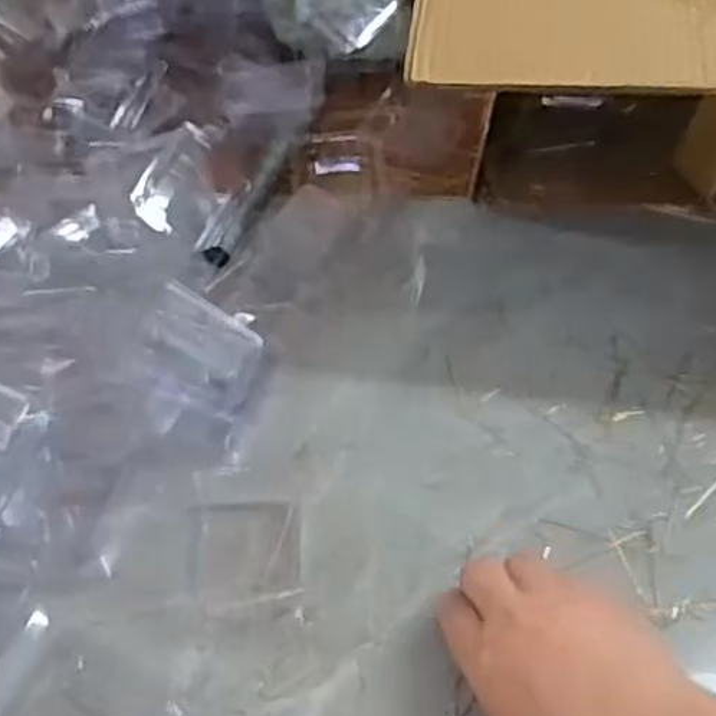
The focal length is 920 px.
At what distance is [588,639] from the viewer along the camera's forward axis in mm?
381

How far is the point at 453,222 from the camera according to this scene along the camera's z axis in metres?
0.711

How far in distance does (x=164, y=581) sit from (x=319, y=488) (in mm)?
102

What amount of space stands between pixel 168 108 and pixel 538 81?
0.312m

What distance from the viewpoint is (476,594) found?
424mm

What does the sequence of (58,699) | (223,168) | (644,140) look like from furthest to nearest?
(644,140), (223,168), (58,699)

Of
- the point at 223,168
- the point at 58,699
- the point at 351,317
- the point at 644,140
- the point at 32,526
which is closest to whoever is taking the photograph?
the point at 58,699

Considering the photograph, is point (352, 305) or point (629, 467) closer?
point (629, 467)

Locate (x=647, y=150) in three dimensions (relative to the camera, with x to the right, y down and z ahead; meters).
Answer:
(0.256, -0.185, 0.822)

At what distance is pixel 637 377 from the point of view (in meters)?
0.597

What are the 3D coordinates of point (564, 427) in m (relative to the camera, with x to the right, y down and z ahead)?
(0.124, 0.042, 0.568)

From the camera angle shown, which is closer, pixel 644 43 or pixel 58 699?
pixel 58 699

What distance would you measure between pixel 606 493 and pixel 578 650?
17.2 centimetres

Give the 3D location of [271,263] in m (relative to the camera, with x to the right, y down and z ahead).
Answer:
(-0.063, -0.068, 0.657)

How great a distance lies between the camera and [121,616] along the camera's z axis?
47.3cm

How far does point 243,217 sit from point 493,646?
1.298ft

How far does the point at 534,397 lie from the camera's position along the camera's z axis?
0.586 metres

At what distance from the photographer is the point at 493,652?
0.391m

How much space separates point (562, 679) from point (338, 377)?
0.881ft

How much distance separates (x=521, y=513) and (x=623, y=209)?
0.328 metres

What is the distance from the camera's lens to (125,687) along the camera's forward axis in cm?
44.4

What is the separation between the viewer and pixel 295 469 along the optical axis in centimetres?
54.0

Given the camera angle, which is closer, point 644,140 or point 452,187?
point 452,187
